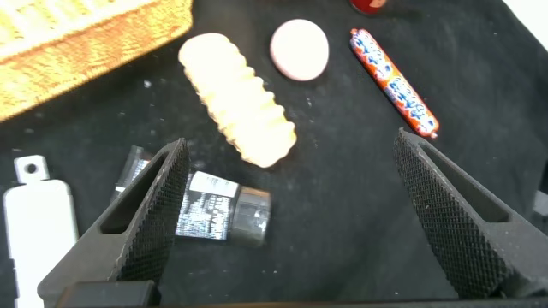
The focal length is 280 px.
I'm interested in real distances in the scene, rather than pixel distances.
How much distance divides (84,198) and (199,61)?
0.155m

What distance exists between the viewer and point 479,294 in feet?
0.242

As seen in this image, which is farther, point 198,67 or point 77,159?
point 198,67

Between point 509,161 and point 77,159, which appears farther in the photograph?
point 509,161

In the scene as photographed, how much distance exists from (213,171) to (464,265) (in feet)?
0.709

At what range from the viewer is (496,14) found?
0.552 metres

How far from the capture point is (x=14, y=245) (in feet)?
0.624

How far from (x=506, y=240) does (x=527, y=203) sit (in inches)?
18.34

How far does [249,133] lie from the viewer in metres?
0.256

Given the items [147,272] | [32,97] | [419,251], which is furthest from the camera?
[419,251]

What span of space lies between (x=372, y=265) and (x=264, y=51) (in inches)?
10.56

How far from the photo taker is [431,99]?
1.324ft

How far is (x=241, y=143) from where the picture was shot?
0.845 ft

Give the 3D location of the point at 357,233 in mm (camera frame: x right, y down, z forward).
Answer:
(95, 86, 295)

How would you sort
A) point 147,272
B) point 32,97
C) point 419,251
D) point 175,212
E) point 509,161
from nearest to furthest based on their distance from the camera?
point 147,272 < point 175,212 < point 32,97 < point 419,251 < point 509,161

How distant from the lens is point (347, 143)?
328 mm

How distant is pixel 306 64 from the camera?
30.6 cm

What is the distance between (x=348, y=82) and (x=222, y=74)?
0.178 meters

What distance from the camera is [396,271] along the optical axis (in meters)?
0.296

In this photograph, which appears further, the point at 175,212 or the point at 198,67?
the point at 198,67

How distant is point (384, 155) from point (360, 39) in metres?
0.156

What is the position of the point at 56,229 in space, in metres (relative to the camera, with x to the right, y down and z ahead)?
(-0.157, 0.057, 0.202)

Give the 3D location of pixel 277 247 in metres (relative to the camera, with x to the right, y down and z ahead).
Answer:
(0.009, 0.090, 0.262)
